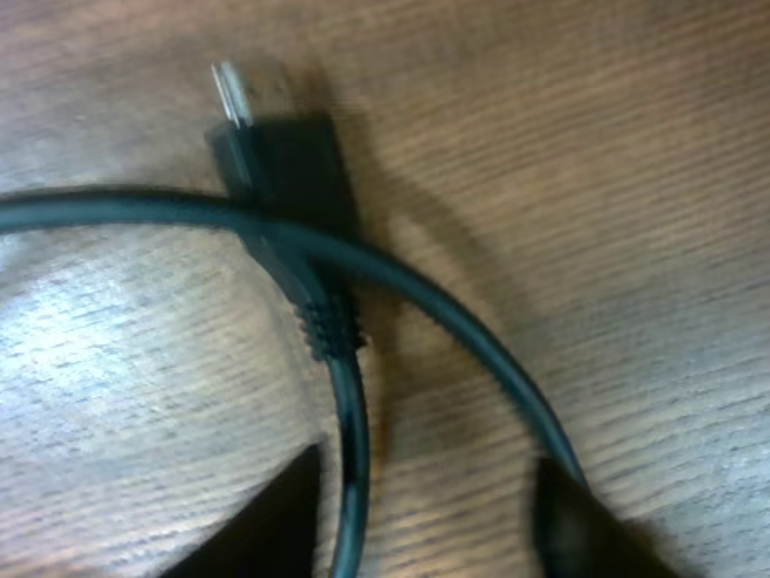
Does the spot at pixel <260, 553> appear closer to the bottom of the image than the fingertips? Yes.
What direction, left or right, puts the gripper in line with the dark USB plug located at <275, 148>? That's left.
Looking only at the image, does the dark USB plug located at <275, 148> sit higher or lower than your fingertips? The dark USB plug located at <275, 148> is higher in the image.
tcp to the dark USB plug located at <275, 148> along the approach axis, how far Looks like 1.0 in.
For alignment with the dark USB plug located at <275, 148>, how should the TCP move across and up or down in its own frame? Move 1.1 in to the left and 2.1 in up.
